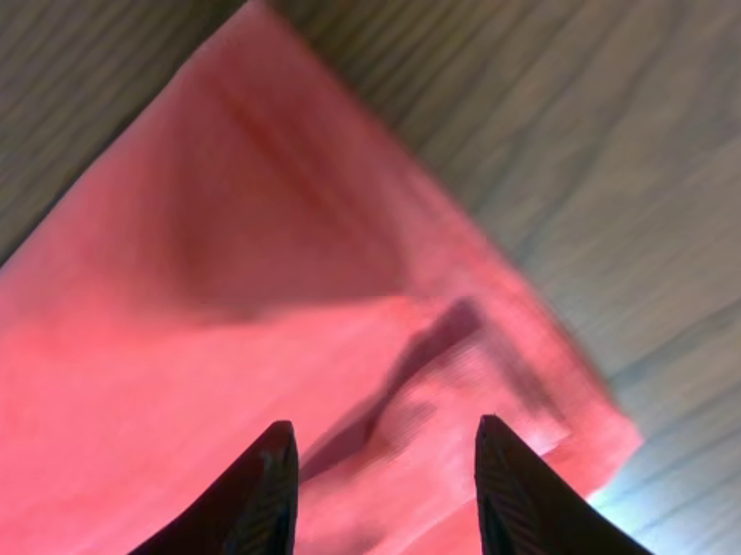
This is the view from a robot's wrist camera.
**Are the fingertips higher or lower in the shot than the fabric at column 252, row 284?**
lower

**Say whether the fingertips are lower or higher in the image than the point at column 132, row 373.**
lower

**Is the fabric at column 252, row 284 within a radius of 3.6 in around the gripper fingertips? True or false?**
true

